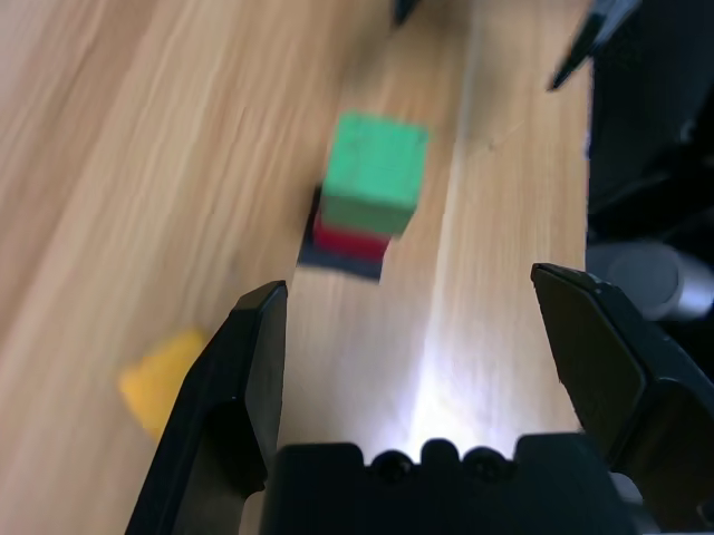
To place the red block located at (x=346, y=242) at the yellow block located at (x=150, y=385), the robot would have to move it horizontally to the left in the image.
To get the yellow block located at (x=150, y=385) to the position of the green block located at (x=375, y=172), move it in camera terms 9.7 cm right, 9.1 cm up and 0.3 cm back.
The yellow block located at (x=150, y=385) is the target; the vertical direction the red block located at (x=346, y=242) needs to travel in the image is down.
